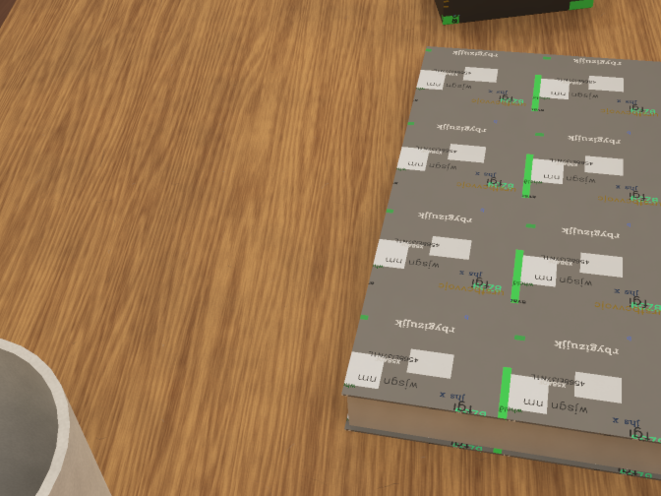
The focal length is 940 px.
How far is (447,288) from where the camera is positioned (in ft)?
1.26

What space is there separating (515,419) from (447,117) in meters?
0.17

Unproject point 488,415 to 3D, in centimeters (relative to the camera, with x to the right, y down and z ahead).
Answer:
(5.7, 6.1, 34.2)

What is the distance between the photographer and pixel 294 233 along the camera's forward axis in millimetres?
446

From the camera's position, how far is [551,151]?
43.8cm

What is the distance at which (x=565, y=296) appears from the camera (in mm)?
378

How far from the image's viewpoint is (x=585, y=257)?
39.2 centimetres

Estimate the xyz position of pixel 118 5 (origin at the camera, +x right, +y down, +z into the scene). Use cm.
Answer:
(-13.6, -15.6, 59.6)

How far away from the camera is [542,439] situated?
0.35 meters

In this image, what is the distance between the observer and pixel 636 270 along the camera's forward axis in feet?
1.26

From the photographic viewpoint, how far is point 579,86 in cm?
47.0

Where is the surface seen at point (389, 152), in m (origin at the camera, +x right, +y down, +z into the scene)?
(0.030, -0.049, 0.483)

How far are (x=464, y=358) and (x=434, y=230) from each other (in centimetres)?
6.9

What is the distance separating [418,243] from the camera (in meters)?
0.40

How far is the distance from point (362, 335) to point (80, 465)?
148mm

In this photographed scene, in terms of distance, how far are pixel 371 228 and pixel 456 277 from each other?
6.9cm
